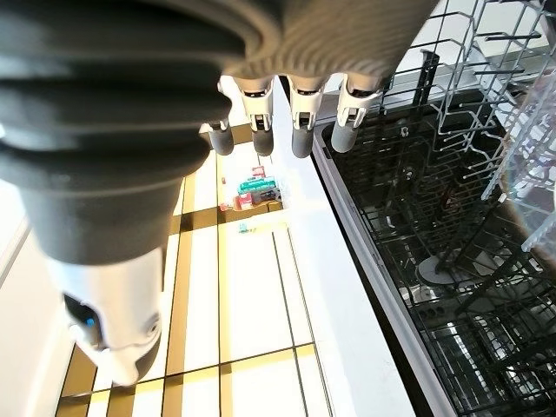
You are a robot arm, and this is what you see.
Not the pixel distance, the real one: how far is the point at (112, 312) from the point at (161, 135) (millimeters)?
I'd say 43 mm.
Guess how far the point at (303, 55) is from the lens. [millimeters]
Maybe 70 mm.
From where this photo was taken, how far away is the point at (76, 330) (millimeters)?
Around 67 mm.
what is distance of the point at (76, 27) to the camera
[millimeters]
Its depth is about 41 mm.
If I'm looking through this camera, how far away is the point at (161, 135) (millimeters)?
Roughly 57 mm.
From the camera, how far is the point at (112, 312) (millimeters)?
The point at (112, 312) sits about 66 mm away.
